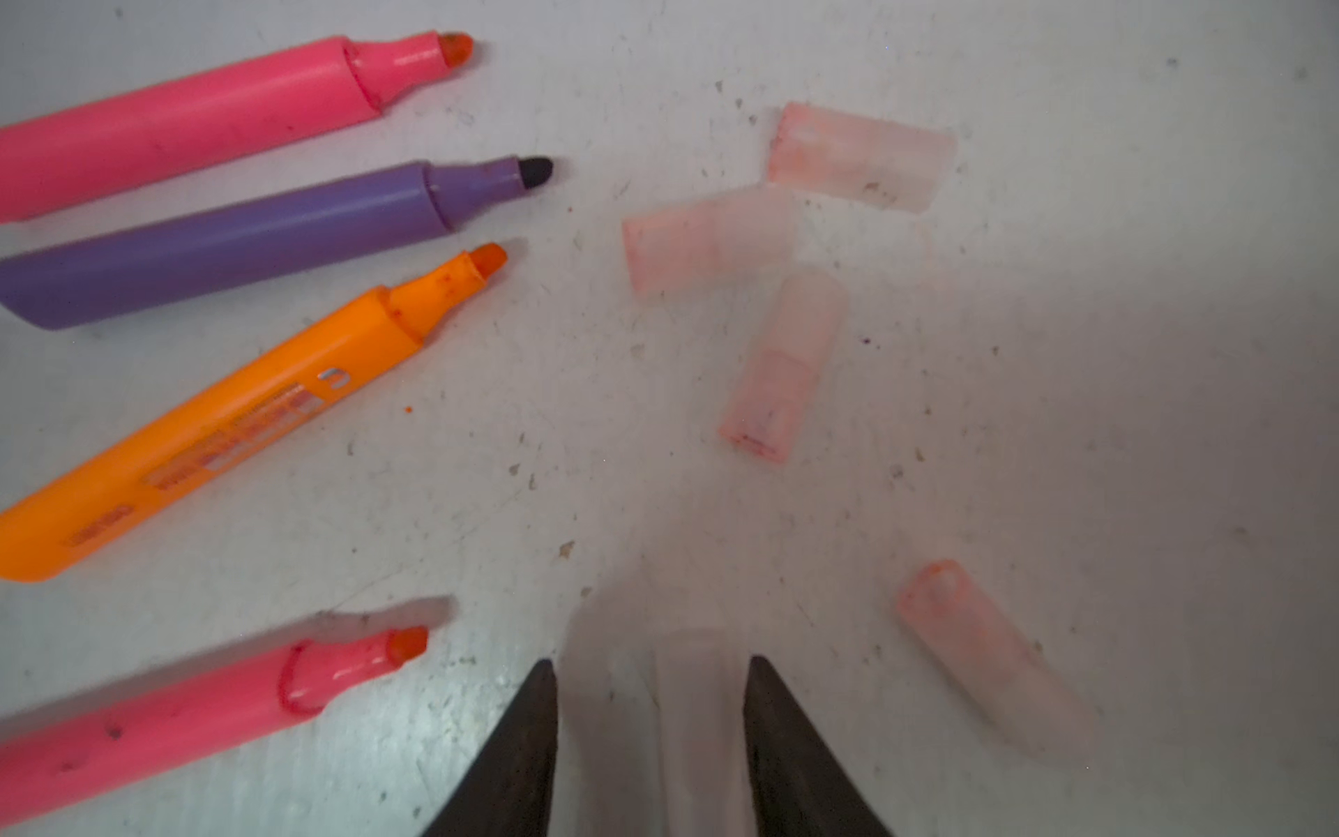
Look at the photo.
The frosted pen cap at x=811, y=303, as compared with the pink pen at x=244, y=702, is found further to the right in the image.
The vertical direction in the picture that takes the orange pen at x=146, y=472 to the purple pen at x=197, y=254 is up.
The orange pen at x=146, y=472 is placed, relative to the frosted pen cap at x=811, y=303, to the left in this shot.
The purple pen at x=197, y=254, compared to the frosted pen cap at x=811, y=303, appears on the left side in the image.
